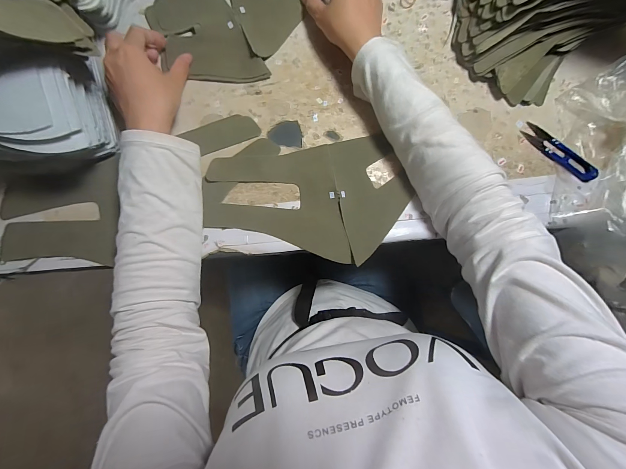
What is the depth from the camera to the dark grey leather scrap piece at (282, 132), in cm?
34.6
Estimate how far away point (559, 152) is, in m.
0.34
